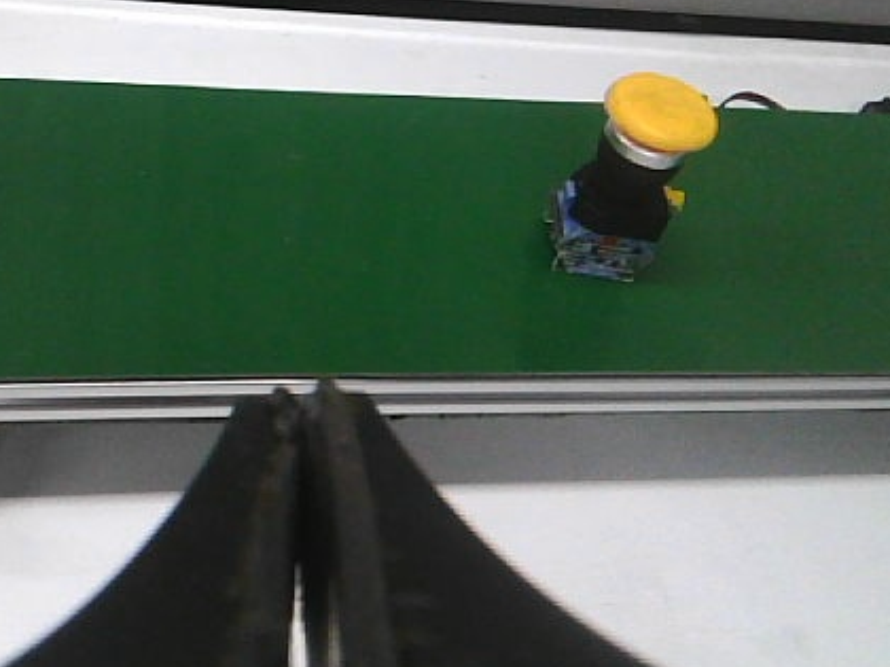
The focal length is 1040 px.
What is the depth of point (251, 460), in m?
0.099
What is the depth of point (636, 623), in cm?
37.4
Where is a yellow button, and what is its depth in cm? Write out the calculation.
Pixel: (664, 113)
Edges: (607, 112), (715, 112)
Apparent size = 715 - 607 = 108 px
Physical size ≈ 3.6 cm
Depth = focal length * physical size / apparent size = 1040 * 3.6 / 108 = 34.7 cm
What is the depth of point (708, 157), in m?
0.451
